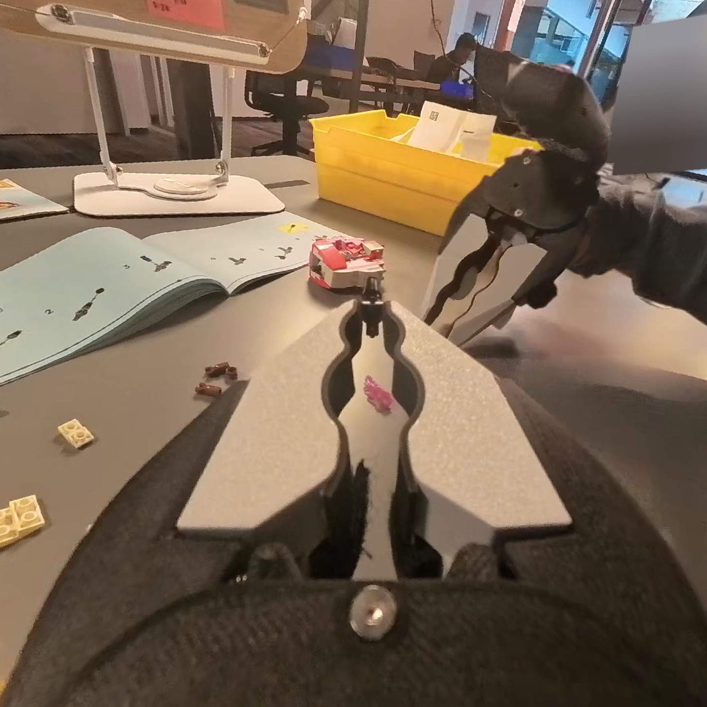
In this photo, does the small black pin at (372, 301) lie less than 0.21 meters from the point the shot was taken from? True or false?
true
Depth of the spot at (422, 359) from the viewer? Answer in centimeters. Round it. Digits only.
10
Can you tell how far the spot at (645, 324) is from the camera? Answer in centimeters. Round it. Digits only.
38
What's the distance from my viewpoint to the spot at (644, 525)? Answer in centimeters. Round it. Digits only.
6
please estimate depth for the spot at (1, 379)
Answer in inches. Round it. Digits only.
9
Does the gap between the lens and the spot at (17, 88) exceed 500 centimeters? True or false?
false
